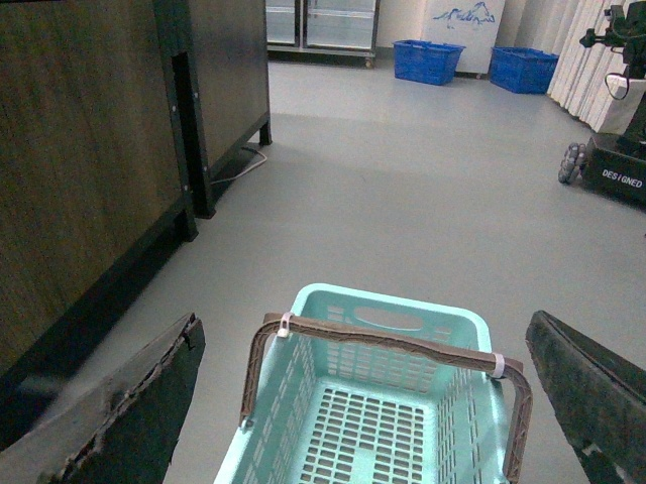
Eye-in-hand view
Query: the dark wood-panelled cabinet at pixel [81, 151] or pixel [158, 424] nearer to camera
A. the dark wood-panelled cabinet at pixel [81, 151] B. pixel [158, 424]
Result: B. pixel [158, 424]
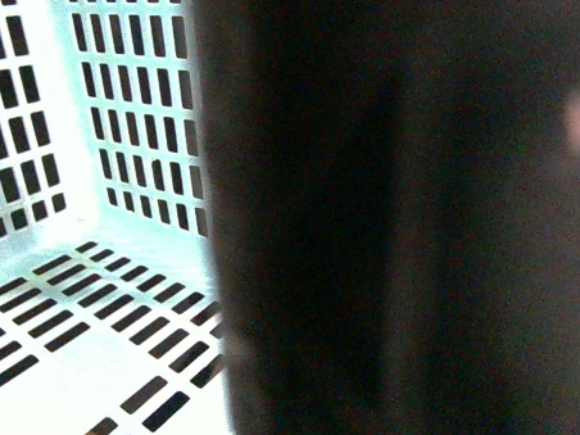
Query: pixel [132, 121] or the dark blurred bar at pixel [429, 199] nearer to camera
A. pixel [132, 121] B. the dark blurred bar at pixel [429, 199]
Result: B. the dark blurred bar at pixel [429, 199]
